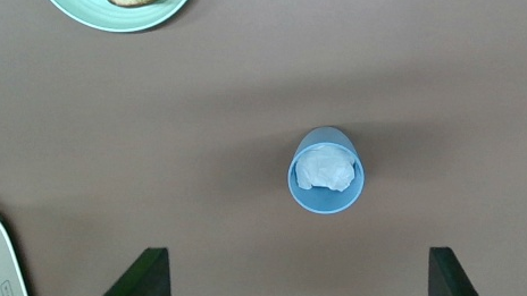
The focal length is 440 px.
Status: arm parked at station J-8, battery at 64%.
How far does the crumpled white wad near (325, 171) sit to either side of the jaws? 0.006 metres to the right.
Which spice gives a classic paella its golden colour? Saffron
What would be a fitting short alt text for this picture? A blue cup with a crumpled white wad inside, seen from above on a grey-brown surface.
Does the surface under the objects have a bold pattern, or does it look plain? It looks plain, with only soft shadows across it.
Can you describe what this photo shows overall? A blue cup holding a crumpled white wad sits on a plain grey-brown surface. Part of a mint plate with something beige on it shows at the top, and a pale object pokes in at the left. Two dark gripper fingers are visible along the bottom edge.
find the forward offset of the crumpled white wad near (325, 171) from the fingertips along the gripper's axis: 0.336 metres.
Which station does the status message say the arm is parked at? The arm is parked at station J-8.
